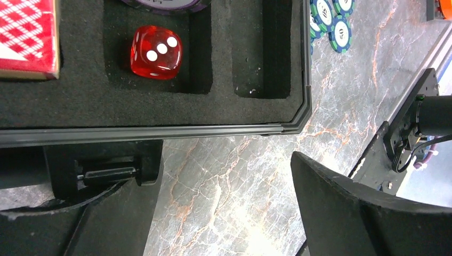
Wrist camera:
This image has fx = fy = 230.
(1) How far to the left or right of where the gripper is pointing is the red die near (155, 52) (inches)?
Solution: Maybe 1.0 in left.
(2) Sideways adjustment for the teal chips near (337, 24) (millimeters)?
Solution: Roughly 119 mm right.
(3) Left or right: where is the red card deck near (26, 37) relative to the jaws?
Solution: That's left.
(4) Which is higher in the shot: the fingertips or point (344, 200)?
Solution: In the shot, the fingertips appear higher than point (344, 200).
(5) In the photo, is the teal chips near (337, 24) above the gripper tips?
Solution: Yes.
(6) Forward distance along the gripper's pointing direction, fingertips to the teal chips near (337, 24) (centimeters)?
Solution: 16.2 cm forward.
